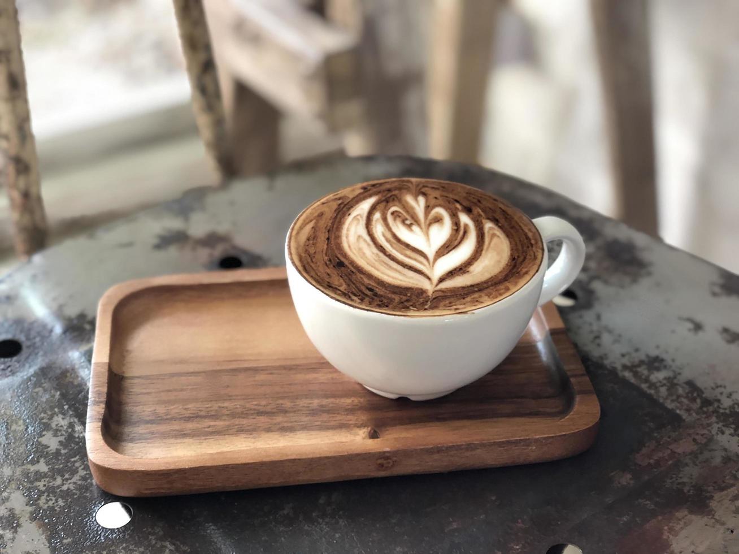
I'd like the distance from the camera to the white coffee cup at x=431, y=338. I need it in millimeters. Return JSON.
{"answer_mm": 487}
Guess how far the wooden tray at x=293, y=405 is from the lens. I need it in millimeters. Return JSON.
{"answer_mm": 541}
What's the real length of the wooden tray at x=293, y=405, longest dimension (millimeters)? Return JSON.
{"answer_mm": 226}
